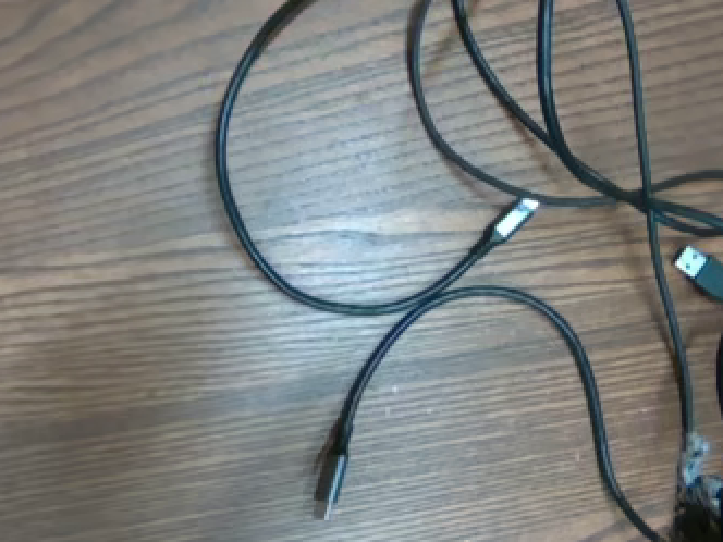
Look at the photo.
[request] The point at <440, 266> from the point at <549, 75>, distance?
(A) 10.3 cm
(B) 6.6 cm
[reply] A
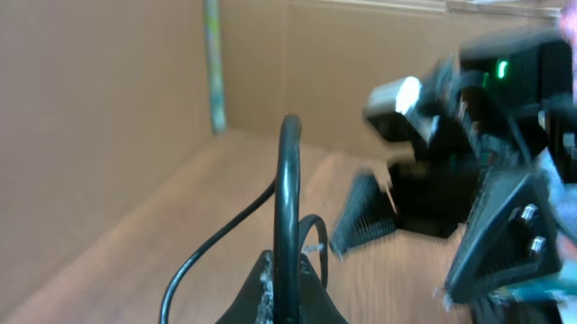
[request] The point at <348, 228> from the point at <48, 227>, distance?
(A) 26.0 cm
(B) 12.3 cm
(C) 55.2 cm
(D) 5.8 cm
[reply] C
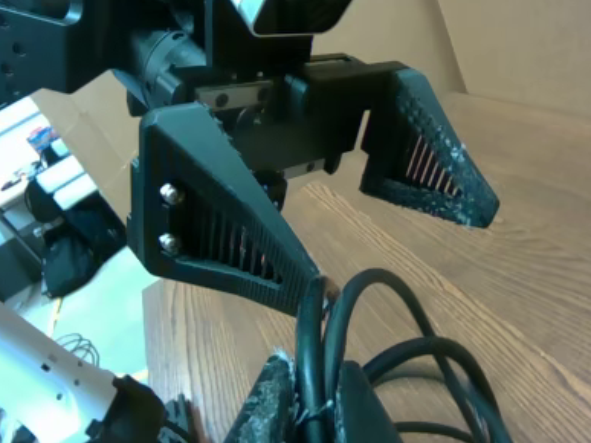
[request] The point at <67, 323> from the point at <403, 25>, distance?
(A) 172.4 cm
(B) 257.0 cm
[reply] B
